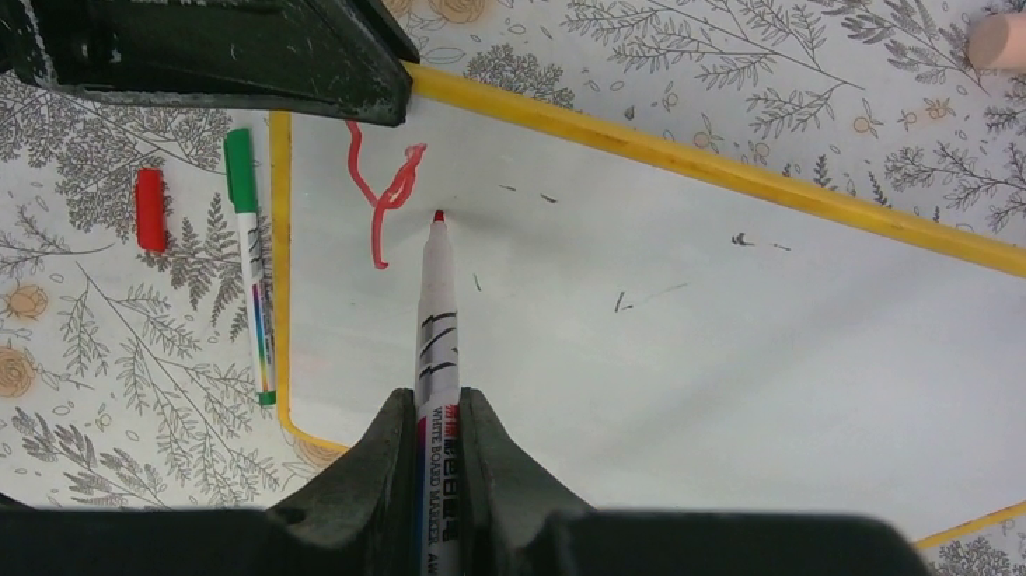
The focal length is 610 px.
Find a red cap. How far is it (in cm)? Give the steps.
Location: (150, 209)
Opposite edges: (148, 168), (152, 251)
Span in pixels = √((152 - 148)² + (251 - 168)²) = 83 px
Physical span ≈ 4.2 cm
Distance from the camera = focal length · physical span / span in pixels = 610 · 4.2 / 83 = 30.9 cm
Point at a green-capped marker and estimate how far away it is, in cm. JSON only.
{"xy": [250, 266], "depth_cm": 30.9}
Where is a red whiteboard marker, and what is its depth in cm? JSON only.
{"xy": [435, 310], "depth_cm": 14.6}
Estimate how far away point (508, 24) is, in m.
0.312
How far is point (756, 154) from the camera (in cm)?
32.2
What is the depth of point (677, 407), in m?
0.234
